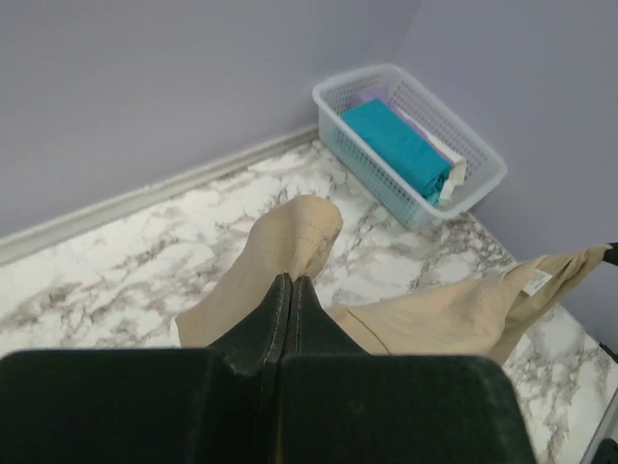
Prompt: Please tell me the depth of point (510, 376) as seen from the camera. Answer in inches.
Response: 24.1

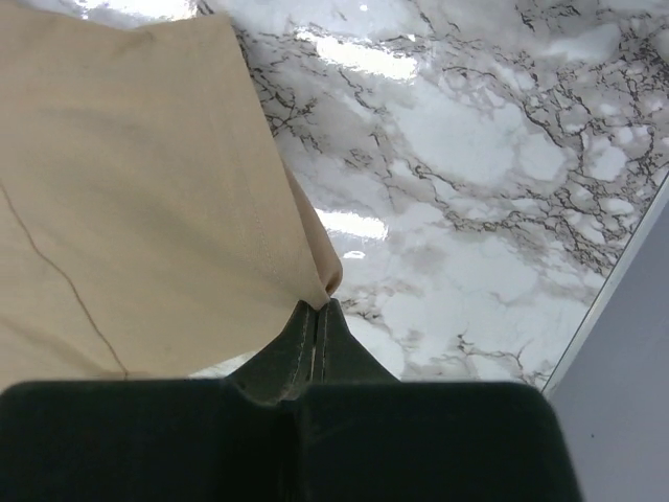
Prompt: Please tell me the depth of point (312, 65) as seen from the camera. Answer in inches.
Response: 8.3

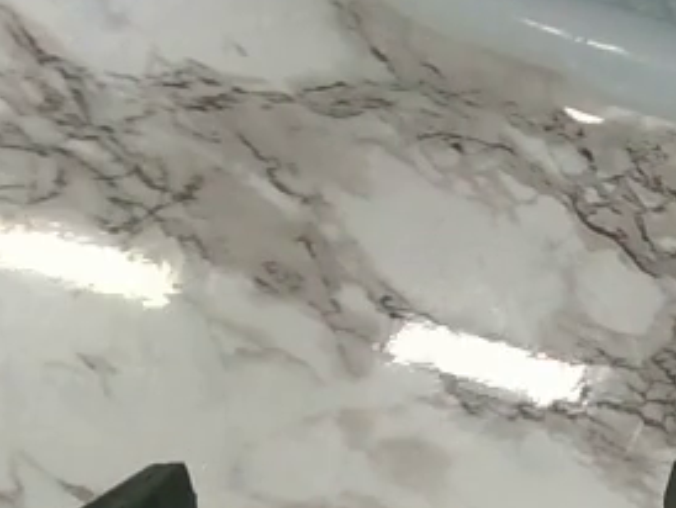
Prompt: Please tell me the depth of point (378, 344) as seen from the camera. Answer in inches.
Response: 12.8

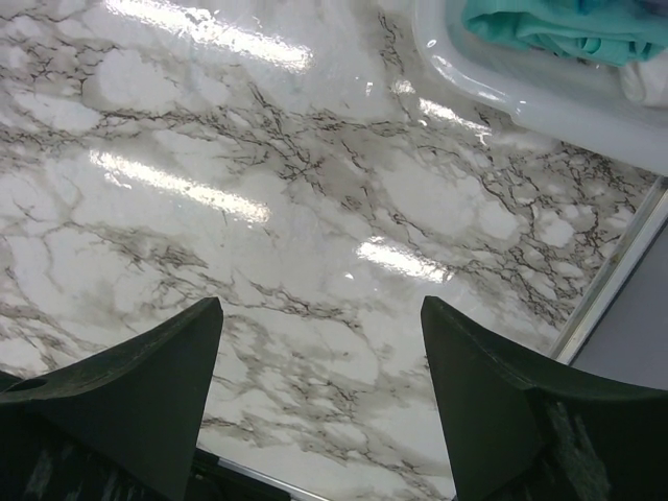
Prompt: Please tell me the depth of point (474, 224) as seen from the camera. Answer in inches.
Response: 12.3

